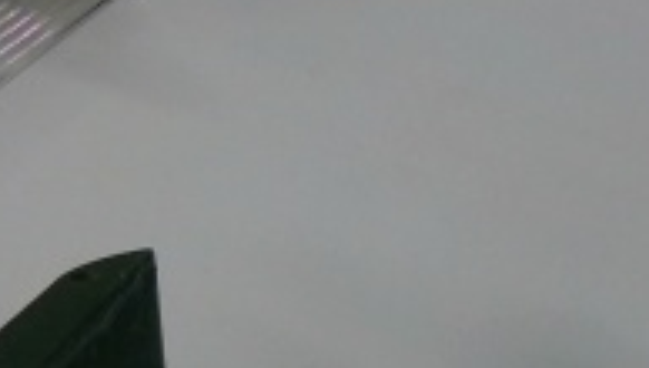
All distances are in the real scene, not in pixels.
The Euclidean distance from point (633,98) to point (516,242) measures 7.3 centimetres.
Seen from the camera, point (633,98) lies at a depth of 23.9 centimetres.
Seen from the camera, point (516,242) lies at a depth of 20.8 centimetres.
In camera coordinates, point (165,239) has a depth of 23.7 centimetres.
The distance between the lens and point (296,115) is 26.7 centimetres.
As the crow flies, point (165,239) to point (269,282) is 4.2 centimetres.
Between point (473,205) and point (296,115), the distance is 7.9 centimetres.
